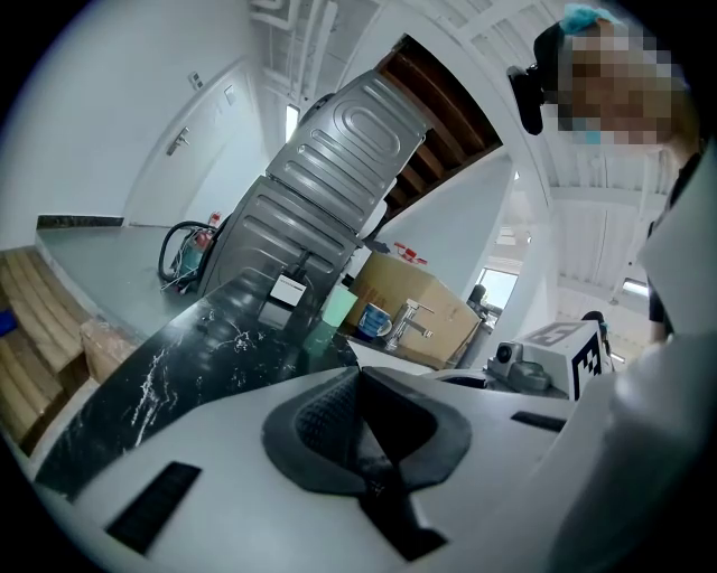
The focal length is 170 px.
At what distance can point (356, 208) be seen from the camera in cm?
69.4

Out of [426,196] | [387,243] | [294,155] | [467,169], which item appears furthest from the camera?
[387,243]

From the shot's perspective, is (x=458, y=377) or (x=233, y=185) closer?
(x=458, y=377)

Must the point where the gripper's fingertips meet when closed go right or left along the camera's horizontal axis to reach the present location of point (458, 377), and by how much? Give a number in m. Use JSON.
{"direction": "right", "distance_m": 0.093}

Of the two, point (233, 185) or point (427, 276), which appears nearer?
point (427, 276)

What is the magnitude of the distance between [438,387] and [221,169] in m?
3.222

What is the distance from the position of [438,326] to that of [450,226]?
3.614 feet

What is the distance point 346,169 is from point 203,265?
725 millimetres

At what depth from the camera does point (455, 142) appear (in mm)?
1221

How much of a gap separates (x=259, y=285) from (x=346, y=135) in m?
0.707

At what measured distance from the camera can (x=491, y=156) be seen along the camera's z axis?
1.170 m

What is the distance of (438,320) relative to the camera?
0.689 meters

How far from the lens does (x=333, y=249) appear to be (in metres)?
0.704

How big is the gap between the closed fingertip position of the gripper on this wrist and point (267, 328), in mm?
185

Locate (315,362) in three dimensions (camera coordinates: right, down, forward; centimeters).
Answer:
(-6.1, 10.8, 22.3)

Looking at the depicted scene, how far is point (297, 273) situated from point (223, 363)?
0.263m

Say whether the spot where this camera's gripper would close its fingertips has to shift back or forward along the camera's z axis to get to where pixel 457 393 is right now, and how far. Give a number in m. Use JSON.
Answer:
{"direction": "back", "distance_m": 0.053}

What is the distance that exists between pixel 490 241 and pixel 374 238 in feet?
5.853

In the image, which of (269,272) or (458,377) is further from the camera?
(269,272)

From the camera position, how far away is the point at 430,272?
1.361 metres

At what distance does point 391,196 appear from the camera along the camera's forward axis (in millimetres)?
1862

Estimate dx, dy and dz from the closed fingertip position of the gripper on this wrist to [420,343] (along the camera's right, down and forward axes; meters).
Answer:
(0.262, 0.198, 0.584)

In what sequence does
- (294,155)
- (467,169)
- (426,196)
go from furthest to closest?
(426,196)
(467,169)
(294,155)

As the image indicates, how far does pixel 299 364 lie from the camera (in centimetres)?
19.6

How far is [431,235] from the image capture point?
1551 mm

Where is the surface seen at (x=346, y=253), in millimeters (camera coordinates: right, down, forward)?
(-53, -142, 732)

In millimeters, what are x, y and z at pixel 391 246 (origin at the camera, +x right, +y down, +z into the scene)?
(416, -498, 2102)
